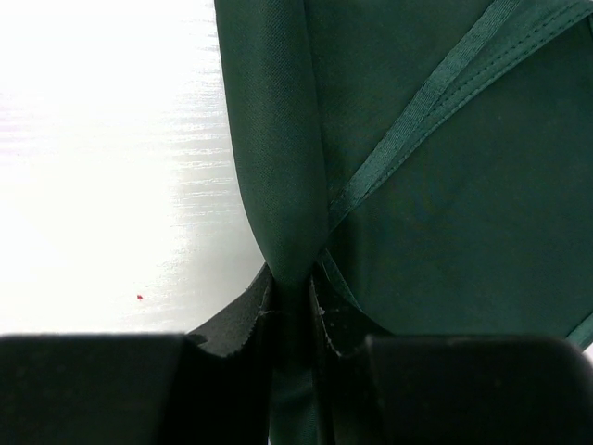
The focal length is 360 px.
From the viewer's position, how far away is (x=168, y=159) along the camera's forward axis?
5.38 inches

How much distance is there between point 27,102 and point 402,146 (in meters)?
0.140

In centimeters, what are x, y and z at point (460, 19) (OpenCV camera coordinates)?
(6.7, -8.3, 14.5)

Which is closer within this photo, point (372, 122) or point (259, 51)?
point (259, 51)

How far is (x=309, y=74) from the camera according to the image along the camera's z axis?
0.422 ft

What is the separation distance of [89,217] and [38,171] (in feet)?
0.076

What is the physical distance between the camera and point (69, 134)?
0.422ft

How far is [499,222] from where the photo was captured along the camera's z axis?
16.8cm

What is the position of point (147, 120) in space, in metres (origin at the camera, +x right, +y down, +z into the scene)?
(-0.054, -0.038, 0.133)

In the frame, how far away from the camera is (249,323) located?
0.299ft

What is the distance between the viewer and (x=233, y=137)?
133 mm

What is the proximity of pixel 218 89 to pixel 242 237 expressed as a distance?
58mm

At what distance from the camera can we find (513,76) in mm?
155

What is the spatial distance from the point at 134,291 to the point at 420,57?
0.148 metres

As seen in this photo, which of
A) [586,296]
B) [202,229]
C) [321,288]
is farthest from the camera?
[586,296]

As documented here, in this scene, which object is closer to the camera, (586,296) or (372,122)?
(372,122)

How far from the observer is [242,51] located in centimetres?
12.2

